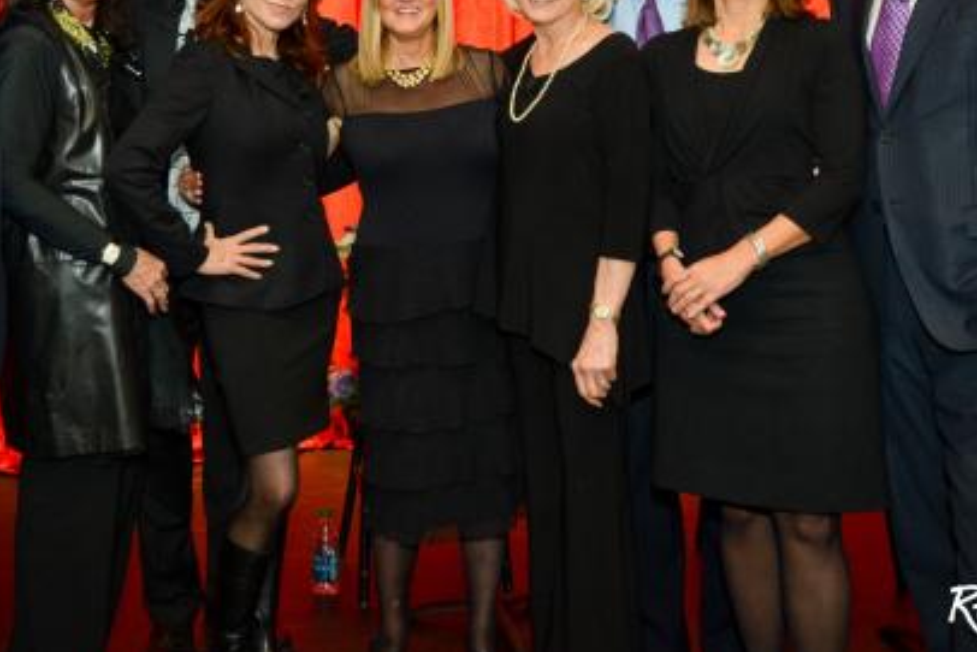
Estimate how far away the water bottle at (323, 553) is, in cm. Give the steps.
Edge pixels: (327, 509), (324, 597)
Real size: about 27.8 cm
Size in the image = sqrt((327 - 324)^2 + (597 - 509)^2) = 88 px
Focal length: about 1200 px
Distance from the camera = focal length * real size / size in the image = 1200 * 27.8 / 88 = 379.1 cm
